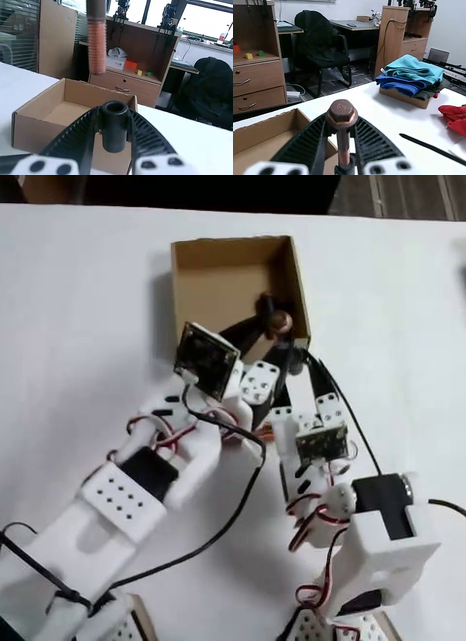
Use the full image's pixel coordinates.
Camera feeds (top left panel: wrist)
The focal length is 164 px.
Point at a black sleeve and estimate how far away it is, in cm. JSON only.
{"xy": [113, 133], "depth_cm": 11.8}
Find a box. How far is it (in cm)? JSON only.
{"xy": [77, 96], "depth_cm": 32.6}
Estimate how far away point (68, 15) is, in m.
1.085
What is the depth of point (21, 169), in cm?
6.8
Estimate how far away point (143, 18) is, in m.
1.651
